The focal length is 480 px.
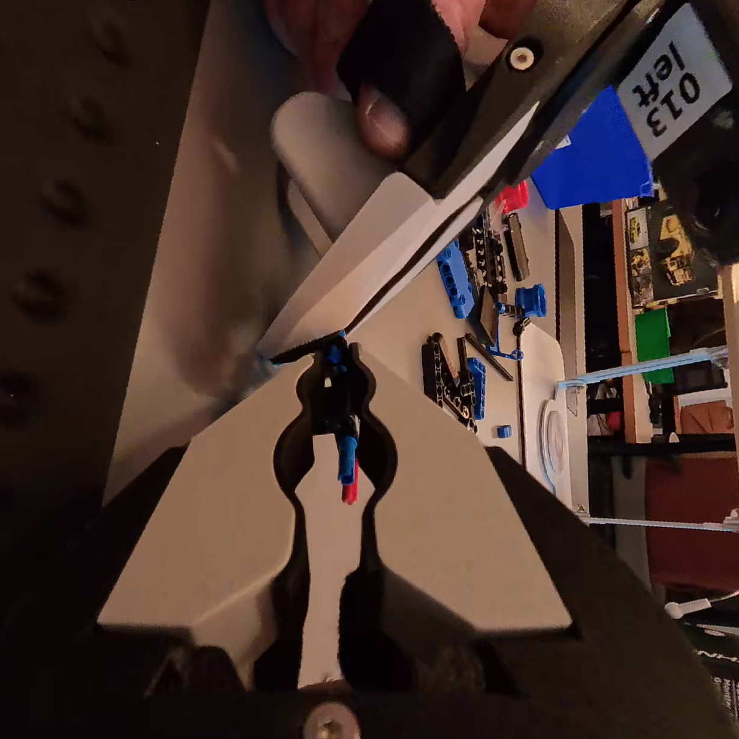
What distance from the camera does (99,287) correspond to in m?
0.105

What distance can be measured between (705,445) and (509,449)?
1.248 metres

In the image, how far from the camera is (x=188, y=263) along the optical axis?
0.492ft

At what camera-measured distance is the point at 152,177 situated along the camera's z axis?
0.122 meters

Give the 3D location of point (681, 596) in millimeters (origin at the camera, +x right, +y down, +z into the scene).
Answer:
(793, 588, 1254)

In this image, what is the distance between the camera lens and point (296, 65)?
8.22 inches

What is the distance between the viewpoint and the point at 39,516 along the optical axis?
0.290 ft

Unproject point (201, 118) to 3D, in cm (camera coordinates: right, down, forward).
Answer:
(-5.6, -8.2, 16.1)

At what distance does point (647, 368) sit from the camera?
478 millimetres

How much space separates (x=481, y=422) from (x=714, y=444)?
131.8cm

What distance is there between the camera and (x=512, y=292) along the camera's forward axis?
1.462 ft

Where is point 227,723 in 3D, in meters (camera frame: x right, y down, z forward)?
(-0.015, 0.037, 0.047)

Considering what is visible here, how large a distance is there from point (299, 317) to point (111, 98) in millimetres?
68

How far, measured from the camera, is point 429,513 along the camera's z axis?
0.261ft

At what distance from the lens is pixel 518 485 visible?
8.7cm
